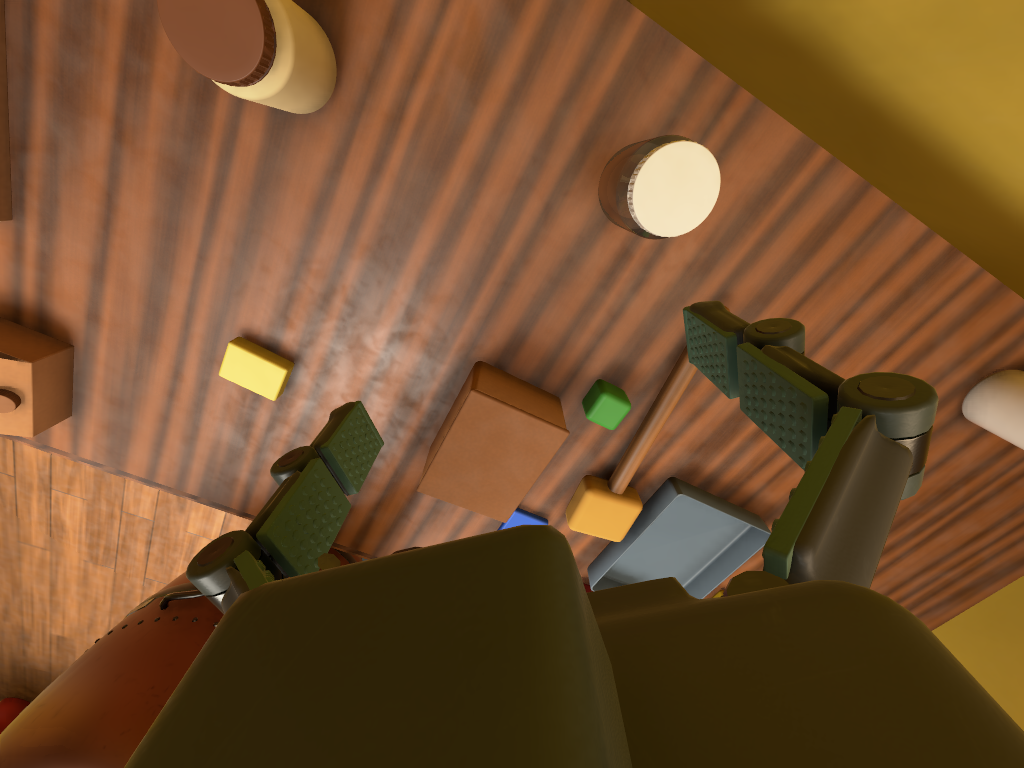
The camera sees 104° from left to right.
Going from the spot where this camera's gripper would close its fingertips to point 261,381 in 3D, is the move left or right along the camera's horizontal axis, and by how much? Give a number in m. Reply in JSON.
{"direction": "left", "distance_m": 0.350}

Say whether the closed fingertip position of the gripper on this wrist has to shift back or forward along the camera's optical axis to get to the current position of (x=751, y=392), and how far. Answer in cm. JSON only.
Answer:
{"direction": "back", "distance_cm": 5.1}

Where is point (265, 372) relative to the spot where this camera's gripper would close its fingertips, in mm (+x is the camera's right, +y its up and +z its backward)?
(-340, 14, -379)

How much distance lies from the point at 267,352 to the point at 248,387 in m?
0.057

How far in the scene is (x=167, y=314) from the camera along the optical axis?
21.25 inches

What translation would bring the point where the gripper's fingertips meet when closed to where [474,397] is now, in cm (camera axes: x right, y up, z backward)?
(-4.9, -1.8, -31.5)

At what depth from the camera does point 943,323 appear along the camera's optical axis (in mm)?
546

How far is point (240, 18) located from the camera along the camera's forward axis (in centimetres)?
30.1

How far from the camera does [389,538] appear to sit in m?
0.733

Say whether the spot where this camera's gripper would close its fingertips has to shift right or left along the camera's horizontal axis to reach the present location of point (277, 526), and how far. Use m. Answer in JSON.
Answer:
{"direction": "left", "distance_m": 0.071}

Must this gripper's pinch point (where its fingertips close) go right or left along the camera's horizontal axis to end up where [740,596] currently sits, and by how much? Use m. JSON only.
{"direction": "right", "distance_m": 0.022}

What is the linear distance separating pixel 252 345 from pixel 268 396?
0.073 metres

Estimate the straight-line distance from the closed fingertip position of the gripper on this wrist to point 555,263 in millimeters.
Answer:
373

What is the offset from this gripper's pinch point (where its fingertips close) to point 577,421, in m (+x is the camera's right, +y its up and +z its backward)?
(0.096, -0.059, -0.445)

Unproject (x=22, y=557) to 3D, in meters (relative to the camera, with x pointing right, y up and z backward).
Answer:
(-2.214, -0.785, -1.826)

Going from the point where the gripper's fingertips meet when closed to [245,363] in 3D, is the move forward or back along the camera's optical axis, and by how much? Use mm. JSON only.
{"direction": "forward", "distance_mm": 373}

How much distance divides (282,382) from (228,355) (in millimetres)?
73

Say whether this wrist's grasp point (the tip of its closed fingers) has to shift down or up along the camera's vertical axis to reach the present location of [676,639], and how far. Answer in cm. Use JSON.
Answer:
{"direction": "down", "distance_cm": 2.8}

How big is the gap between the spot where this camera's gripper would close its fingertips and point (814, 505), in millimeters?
116

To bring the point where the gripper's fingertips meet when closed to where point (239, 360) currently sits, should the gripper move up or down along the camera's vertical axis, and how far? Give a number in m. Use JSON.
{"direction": "up", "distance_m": 0.030}
